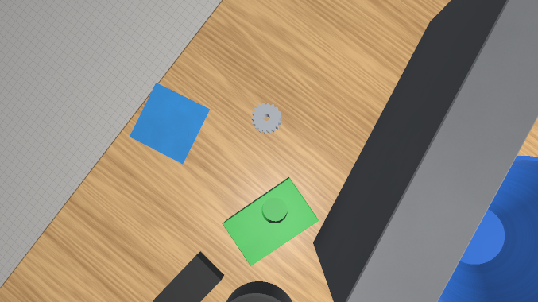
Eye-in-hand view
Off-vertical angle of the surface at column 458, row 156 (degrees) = 90
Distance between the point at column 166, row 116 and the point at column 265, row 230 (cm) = 16.3
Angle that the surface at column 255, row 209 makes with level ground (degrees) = 0
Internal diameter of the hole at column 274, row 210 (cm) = 2.5
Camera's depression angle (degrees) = 86
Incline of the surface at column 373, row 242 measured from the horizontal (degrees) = 89
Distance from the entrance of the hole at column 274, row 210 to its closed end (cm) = 1.5
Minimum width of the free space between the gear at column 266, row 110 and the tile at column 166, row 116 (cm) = 4.8
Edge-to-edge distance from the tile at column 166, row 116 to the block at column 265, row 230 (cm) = 7.7
